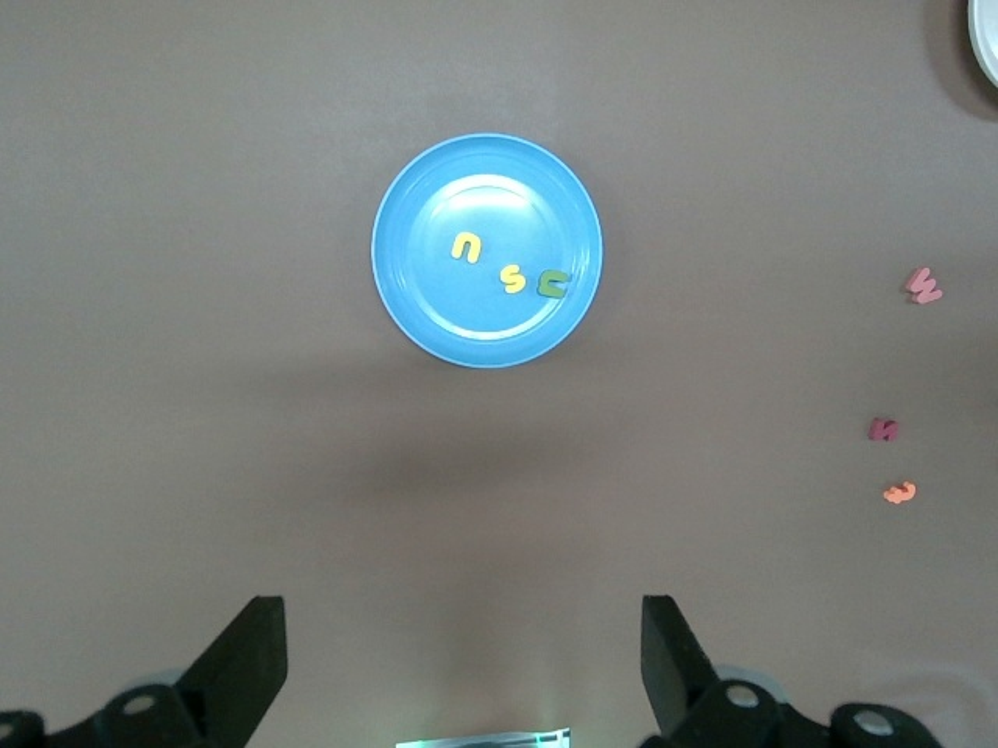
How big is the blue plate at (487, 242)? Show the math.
Actual size: about 19.6 cm
Edge pixels: (486, 134), (486, 366)
Size in pixels = 366 - 134 = 232 px
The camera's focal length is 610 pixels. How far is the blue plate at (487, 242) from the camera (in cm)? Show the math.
Depth = focal length * actual size / size in pixels = 610 * 19.6 / 232 = 51.5 cm
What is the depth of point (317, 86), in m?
0.494
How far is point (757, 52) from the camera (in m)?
0.520
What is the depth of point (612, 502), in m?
0.613
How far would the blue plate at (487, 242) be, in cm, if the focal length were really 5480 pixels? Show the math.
Depth = focal length * actual size / size in pixels = 5480 * 19.6 / 232 = 463.0 cm
